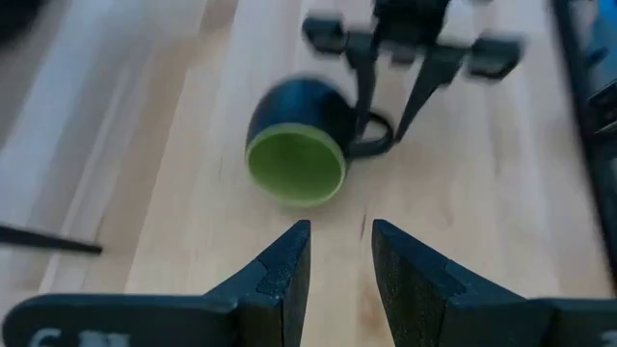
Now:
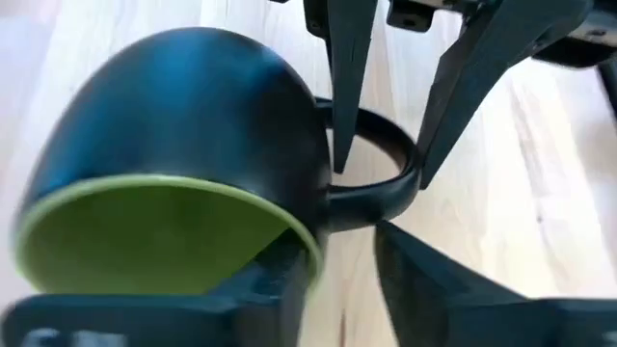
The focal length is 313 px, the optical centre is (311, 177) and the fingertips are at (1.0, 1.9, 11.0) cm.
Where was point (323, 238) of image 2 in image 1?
[349, 164]
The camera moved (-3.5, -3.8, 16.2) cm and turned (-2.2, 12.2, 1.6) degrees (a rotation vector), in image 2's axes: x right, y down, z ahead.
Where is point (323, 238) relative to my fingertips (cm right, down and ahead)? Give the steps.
Match in image 1: (349, 164)
Lens distortion: small
Corrected for the turn = (349, 164) rotated by (2.2, -12.2, -1.6) degrees = (282, 152)
Parallax in y = 152 - 238 = -86 px
Pixels from centre = 152 - 177 = -25 px
Depth = (focal length * move down - pixels from centre * move ahead) / parallax = (313 * (-3.8) - (-25) * 16.2) / (-86) = (-1189.4 - (-405)) / (-86) = -784.4 / (-86) = 9.1 cm
Right of the camera = (x - centre x) * depth / focal length = (323 - 311) * 9.1 / 313 = 0.3 cm
Down from the camera = (y - centre y) * depth / focal length = (238 - 177) * 9.1 / 313 = 1.8 cm
Offset = (right, down, depth) - fingertips = (0.3, 1.8, 9.1) - (1.0, 1.9, 11.0) = (-0.7, -0.1, -1.9) cm
Between the fingers? yes
